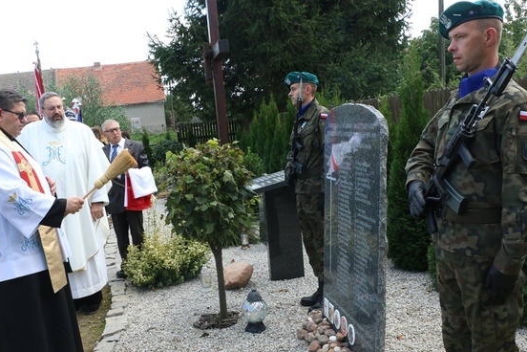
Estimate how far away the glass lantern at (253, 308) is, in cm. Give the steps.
Endpoints: (255, 289), (255, 333)
True span: about 39.3 cm
Span in pixels = 333 - 289 = 44 px
Focal length: about 580 px
Depth = focal length * true span / span in pixels = 580 * 39.3 / 44 = 518.0 cm
